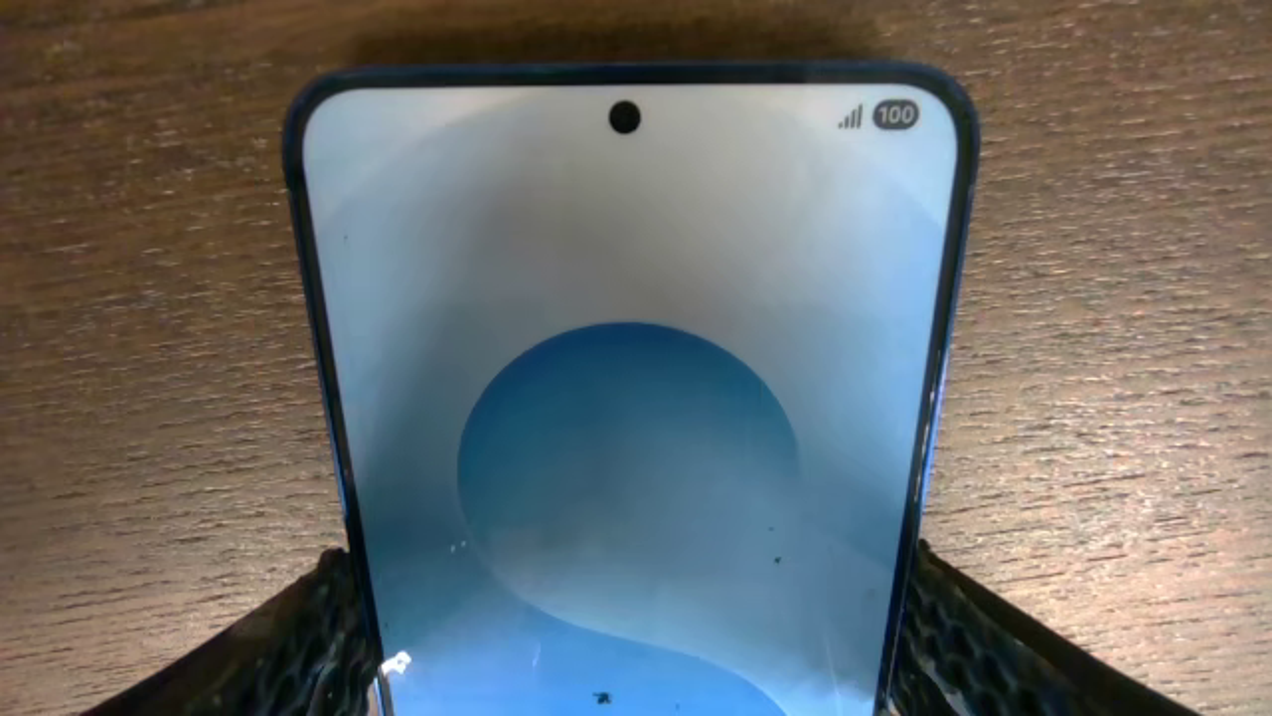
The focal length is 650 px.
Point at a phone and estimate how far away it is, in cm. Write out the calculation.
Pixel: (633, 251)
Edges: (324, 389), (939, 389)
Span in pixels = 939 − 324 = 615 px
Actual span ≈ 7.2 cm
Depth = focal length × actual span ÷ span in pixels = 650 × 7.2 ÷ 615 = 7.6 cm
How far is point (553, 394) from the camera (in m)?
0.076
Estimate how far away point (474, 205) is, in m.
0.068
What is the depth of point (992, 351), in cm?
8.8
